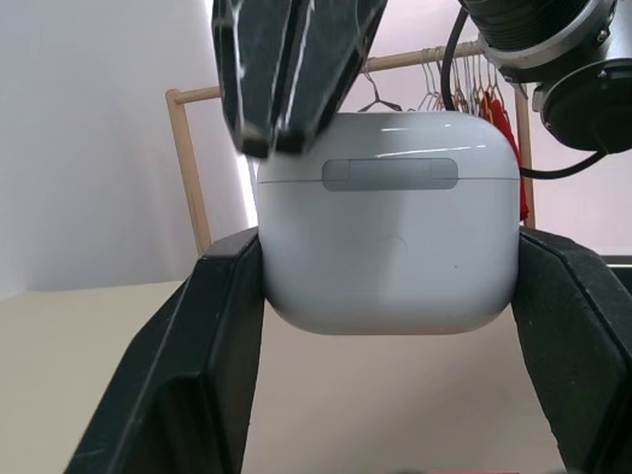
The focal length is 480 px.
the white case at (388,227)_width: 5 cm
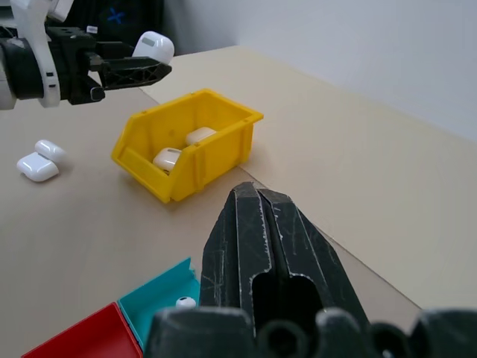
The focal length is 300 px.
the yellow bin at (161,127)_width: 18 cm
